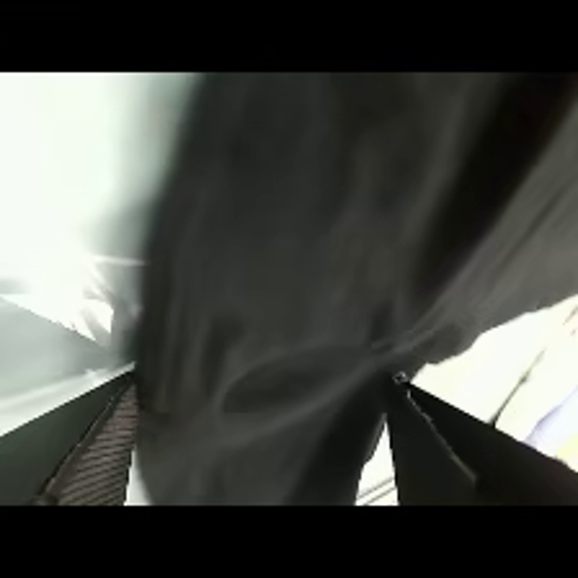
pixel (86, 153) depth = 12 centimeters
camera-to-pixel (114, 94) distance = 12 centimeters
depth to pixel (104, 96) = 12 centimeters
